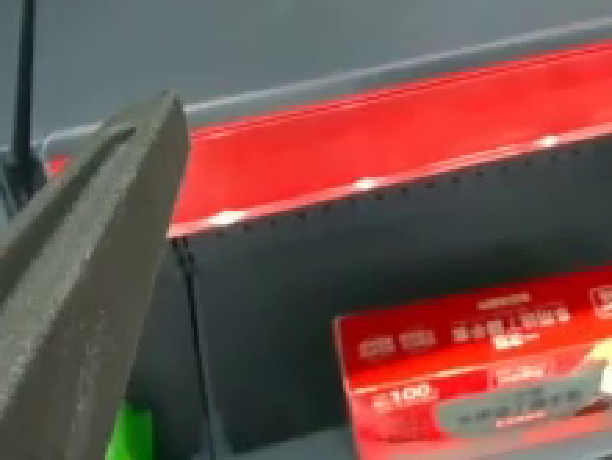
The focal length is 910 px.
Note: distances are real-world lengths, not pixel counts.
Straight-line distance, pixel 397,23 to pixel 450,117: 0.050 meters.
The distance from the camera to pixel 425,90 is 0.358 meters.
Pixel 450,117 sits 0.365 meters from the camera.
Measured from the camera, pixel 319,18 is 0.393 meters away.
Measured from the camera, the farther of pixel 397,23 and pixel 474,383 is pixel 474,383.
